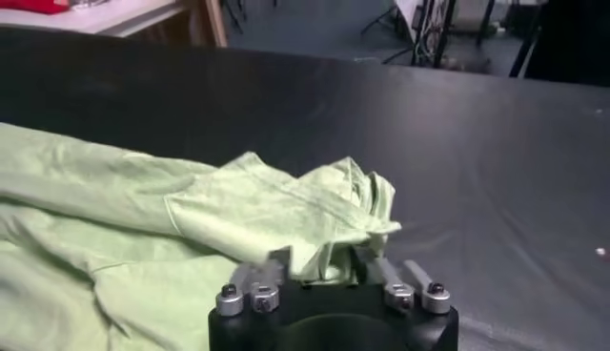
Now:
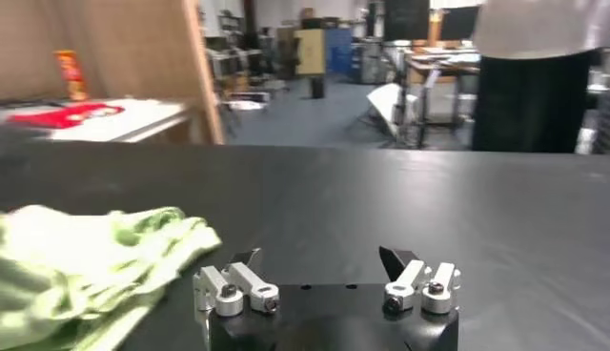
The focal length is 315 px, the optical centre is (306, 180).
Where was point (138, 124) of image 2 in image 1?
[130, 14]
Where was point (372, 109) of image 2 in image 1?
[394, 8]
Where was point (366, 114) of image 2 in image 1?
[386, 15]
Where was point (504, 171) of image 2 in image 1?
[510, 101]
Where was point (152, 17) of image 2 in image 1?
out of view
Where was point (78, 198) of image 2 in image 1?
[71, 100]
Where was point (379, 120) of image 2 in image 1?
[400, 23]
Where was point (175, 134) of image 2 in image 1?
[174, 28]
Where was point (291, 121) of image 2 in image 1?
[302, 18]
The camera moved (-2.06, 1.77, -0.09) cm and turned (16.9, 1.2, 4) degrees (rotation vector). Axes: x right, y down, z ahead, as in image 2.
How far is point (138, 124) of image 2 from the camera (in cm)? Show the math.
Match in image 1: (130, 14)
Lens distortion: small
Without the rotation = (130, 14) rotated by (-16.9, -1.2, -4) degrees = (131, 129)
Disparity in x = 131 - 138 = -7 px, too small to triangulate
Depth ≈ 98.6 cm
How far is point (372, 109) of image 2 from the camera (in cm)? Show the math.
Match in image 1: (394, 8)
Lens distortion: small
Without the rotation = (394, 8) rotated by (-16.9, -1.2, -4) degrees = (370, 110)
Disparity in x = 370 - 372 = -2 px, too small to triangulate
Depth ≈ 386.4 cm
